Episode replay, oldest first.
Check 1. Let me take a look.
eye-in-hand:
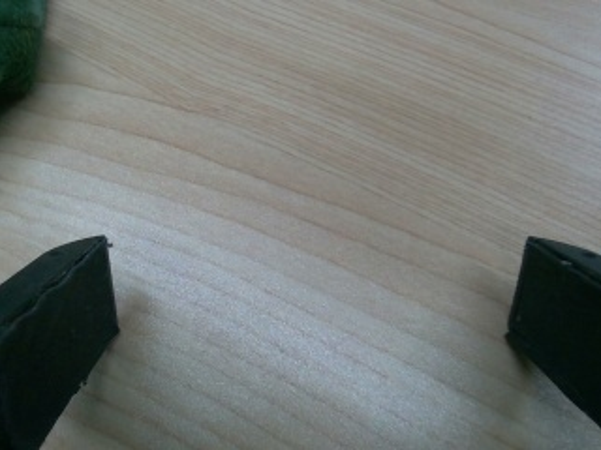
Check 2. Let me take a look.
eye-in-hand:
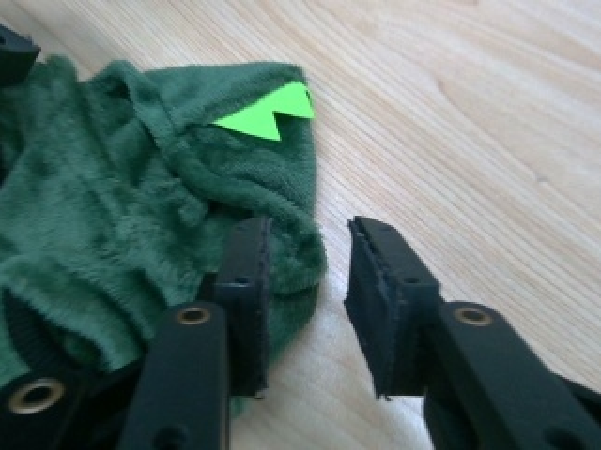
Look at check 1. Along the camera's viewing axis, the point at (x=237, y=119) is 12cm out.
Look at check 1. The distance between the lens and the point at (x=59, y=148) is 11cm.
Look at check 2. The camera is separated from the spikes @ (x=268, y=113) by 15cm.
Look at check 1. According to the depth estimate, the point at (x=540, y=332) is 8cm from the camera.
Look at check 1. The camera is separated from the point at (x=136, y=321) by 9cm.
